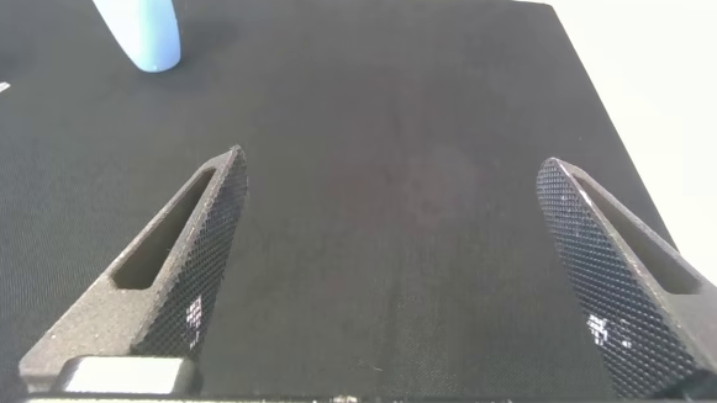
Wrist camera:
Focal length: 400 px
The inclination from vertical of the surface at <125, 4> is 5 deg.
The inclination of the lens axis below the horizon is 53 deg.
